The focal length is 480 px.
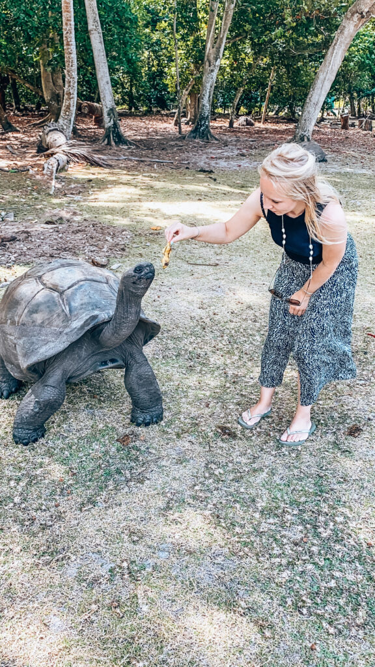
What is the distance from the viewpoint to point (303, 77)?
15.5 m

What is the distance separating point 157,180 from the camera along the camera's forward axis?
8.59 m

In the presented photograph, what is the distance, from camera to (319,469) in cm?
237

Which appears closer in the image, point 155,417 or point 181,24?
point 155,417

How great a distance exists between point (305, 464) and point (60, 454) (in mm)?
1216

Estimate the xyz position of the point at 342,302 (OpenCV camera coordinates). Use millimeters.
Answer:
(731, -146, 2283)

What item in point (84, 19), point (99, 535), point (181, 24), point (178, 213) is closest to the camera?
point (99, 535)

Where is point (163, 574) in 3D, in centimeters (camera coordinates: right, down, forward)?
(-9, 91, 184)

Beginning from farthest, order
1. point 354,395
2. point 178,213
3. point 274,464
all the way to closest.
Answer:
point 178,213 → point 354,395 → point 274,464

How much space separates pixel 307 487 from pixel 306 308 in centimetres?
83

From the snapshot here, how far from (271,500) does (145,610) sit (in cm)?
75

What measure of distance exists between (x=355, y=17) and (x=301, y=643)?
458 inches

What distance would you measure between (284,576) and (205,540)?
0.34 meters

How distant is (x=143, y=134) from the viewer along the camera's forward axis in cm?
1420

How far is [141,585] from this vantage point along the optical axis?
5.87 ft

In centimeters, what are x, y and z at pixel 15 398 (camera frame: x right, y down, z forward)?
(-101, 38, 284)

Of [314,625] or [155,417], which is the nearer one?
[314,625]

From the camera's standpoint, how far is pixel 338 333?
241cm

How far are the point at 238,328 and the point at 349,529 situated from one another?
6.23 ft

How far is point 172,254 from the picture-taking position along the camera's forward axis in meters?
5.14

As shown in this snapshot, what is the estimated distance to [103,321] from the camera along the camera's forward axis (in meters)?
2.34

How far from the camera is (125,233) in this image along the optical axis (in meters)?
5.52

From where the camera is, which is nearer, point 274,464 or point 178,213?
point 274,464
